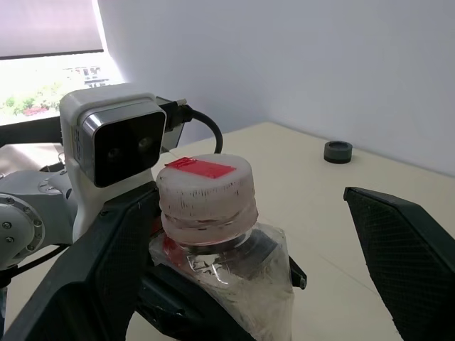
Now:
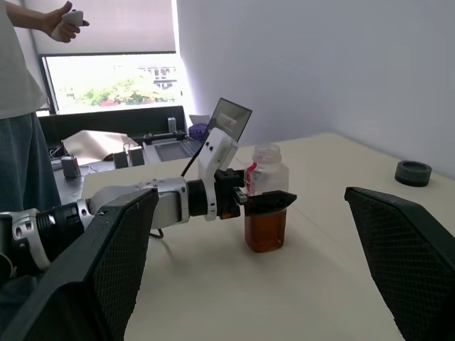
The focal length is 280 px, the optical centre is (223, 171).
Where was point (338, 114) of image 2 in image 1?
[270, 103]
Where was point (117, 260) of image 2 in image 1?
on the gripper
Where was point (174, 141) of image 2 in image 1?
hidden
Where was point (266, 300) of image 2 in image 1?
hidden
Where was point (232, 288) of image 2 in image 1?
hidden
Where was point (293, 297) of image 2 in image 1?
hidden
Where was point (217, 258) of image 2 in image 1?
hidden
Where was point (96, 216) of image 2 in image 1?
on the gripper
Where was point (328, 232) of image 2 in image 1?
[267, 218]
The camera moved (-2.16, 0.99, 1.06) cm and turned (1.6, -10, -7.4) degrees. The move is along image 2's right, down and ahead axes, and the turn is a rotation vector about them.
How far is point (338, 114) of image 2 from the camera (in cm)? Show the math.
Same point in image 1: (270, 103)
Lens distortion: small
Corrected for the turn = (270, 103) rotated by (-1.6, 10, 7.4) degrees = (330, 118)
Shift in x = 330 - 338 = -8 px, too small to triangulate
Depth by eye ≈ 82.8 cm
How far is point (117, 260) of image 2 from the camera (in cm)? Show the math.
Same point in image 1: it moves with the camera, so can't triangulate
Depth by eye ≈ 6.8 cm
